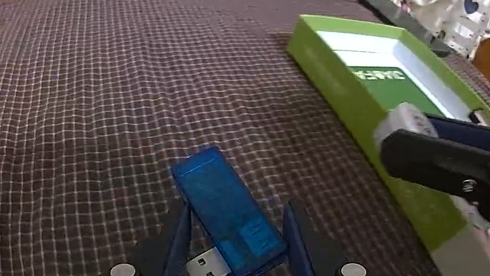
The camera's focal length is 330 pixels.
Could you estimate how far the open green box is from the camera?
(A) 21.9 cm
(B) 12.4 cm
A

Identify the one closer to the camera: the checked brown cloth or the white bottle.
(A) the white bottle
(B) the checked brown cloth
A

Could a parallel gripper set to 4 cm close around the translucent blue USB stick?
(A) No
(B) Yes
B

